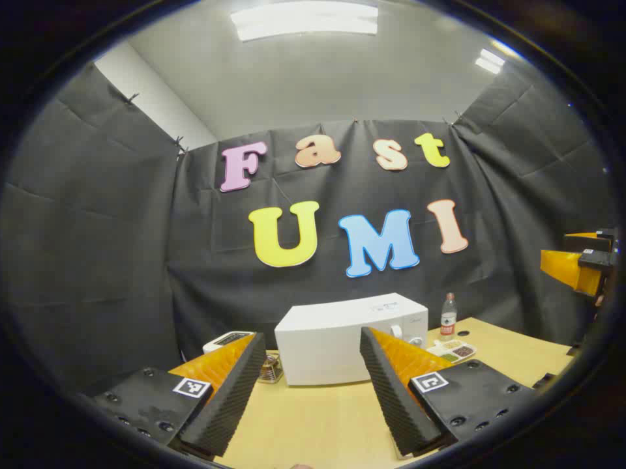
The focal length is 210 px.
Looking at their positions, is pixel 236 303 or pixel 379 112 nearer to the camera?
pixel 236 303

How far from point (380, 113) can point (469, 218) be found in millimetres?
1980

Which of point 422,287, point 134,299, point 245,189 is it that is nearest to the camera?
point 134,299

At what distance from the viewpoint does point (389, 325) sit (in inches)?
19.59

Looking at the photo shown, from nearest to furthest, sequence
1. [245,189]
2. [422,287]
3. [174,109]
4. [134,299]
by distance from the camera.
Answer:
1. [134,299]
2. [422,287]
3. [245,189]
4. [174,109]

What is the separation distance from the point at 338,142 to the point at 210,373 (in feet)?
4.269

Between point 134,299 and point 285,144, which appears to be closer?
point 134,299

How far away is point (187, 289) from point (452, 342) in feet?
4.125

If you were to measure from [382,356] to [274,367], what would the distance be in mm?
662

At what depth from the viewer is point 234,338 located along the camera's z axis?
0.647m

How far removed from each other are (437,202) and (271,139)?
43.14 inches

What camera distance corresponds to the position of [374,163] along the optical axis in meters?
1.088

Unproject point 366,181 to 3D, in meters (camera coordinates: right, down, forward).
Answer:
(0.290, -0.324, 1.060)

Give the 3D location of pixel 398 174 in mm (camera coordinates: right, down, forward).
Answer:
(482, -383, 1065)

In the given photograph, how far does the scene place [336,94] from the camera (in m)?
1.888

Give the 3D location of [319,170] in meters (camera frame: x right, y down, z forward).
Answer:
(0.040, -0.401, 1.096)

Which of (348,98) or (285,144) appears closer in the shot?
(285,144)

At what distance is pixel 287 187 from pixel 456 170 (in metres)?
1.087

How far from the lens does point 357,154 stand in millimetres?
1112

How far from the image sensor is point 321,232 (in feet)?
3.241

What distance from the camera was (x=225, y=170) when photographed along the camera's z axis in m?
1.143

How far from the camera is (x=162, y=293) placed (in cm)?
80.8

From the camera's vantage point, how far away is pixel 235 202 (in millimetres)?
1066
